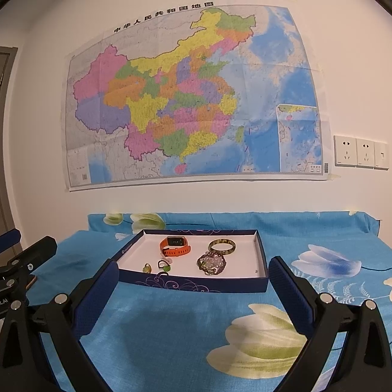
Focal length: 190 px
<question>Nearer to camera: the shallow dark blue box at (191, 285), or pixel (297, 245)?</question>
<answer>Depth-wise, of the shallow dark blue box at (191, 285) and pixel (297, 245), the nearer is the shallow dark blue box at (191, 285).</answer>
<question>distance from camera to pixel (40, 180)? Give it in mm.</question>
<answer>From where the picture was taken, pixel (40, 180) is about 699 mm away.</answer>
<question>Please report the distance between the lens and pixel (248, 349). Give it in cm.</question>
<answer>The depth of pixel (248, 349) is 15.5 cm.</answer>
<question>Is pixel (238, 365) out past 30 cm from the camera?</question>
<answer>No</answer>
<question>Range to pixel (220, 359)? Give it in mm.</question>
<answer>In this image, the depth of pixel (220, 359) is roughly 148 mm.</answer>
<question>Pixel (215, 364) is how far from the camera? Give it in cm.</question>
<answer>In this image, the depth of pixel (215, 364) is roughly 14.0 cm.</answer>
